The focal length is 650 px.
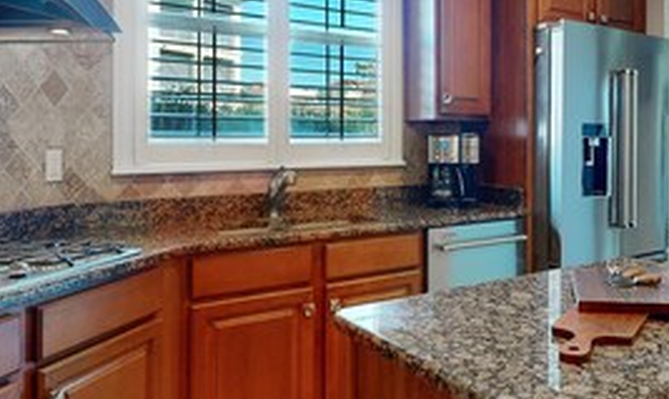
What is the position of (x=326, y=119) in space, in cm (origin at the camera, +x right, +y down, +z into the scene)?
(0, -41, 332)

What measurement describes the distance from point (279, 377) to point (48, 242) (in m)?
0.91

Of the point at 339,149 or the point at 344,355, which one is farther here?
the point at 339,149

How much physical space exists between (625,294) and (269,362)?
1582mm

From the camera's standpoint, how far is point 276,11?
314cm

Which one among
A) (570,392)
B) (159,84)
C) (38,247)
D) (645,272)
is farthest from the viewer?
(159,84)

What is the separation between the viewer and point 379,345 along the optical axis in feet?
4.02

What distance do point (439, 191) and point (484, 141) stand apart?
1.29ft

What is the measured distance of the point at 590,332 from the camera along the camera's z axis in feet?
3.65

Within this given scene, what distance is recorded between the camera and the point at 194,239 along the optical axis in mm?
2513

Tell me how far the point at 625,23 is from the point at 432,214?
5.44ft

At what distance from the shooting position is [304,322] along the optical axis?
263 cm

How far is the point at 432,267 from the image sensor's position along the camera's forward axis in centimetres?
286

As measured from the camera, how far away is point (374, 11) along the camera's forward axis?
3.39 metres

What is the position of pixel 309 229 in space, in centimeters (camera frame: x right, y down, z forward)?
(-6, 11, 270)

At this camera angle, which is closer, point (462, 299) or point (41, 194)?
point (462, 299)

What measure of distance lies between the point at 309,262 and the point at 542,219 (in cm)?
119

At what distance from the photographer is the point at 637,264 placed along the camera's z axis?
5.03 ft

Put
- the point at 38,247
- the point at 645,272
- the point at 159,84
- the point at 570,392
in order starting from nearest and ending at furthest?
1. the point at 570,392
2. the point at 645,272
3. the point at 38,247
4. the point at 159,84

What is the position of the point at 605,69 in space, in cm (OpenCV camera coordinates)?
(135, -65, 298)

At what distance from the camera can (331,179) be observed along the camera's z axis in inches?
131

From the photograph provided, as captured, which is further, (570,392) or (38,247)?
(38,247)

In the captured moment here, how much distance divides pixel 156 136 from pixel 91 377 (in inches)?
45.1
